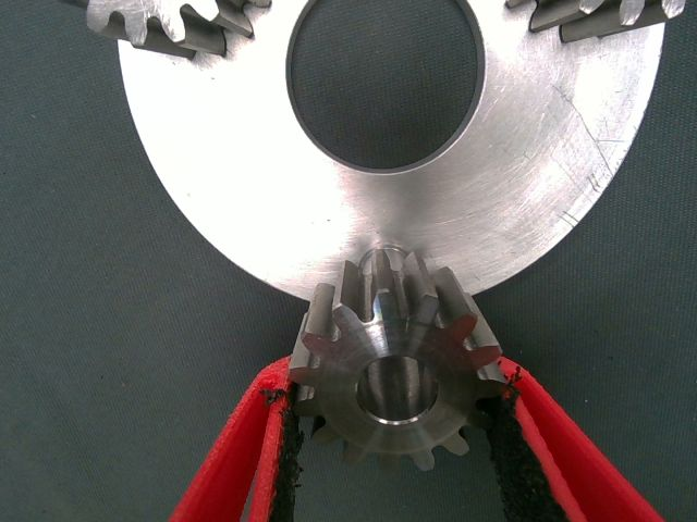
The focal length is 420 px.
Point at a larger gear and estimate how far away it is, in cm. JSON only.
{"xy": [395, 353], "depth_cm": 7.6}
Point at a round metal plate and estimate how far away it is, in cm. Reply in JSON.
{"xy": [548, 135], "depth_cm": 11.0}
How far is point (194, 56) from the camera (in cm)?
10.4
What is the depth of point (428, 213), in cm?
11.8
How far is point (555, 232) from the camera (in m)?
0.119
